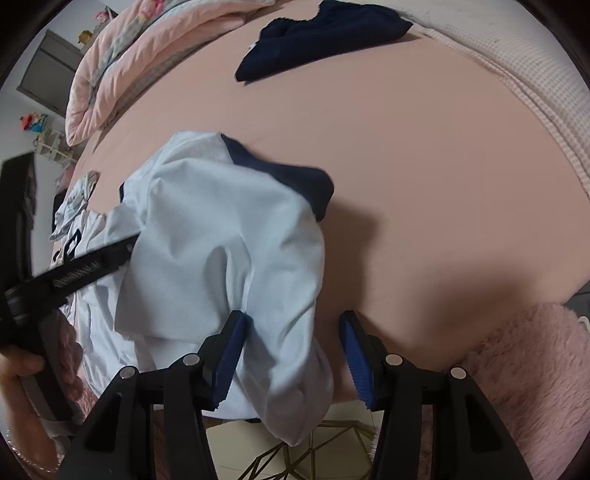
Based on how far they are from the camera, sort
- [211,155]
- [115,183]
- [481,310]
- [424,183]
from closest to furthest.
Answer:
[481,310] → [424,183] → [211,155] → [115,183]

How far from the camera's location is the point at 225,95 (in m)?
0.234

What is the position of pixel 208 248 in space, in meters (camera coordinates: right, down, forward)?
(-0.052, -0.006, 0.133)

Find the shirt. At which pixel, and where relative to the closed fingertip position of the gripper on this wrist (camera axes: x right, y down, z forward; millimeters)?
(207, 236), offset (-55, -50, 6)

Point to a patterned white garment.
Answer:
[74,207]

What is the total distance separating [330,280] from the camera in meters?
0.134

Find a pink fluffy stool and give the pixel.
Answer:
(524,369)

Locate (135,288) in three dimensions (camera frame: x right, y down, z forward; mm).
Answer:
(-115, 21, 136)

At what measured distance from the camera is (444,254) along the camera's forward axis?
0.360 feet

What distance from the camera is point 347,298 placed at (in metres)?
0.128

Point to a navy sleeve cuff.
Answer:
(295, 181)

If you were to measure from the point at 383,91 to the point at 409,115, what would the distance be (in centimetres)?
3.9

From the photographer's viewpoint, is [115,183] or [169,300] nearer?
[169,300]

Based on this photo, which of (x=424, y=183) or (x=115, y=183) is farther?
(x=115, y=183)

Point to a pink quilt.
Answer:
[140, 59]

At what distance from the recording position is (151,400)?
60 mm

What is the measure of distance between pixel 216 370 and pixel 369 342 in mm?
63

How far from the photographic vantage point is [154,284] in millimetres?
135

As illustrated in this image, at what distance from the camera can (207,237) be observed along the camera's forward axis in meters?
0.135

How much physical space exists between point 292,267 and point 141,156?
37.2 cm

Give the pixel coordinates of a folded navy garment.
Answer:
(325, 37)

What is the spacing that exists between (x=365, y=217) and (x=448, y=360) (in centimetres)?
9.9

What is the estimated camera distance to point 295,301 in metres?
0.102
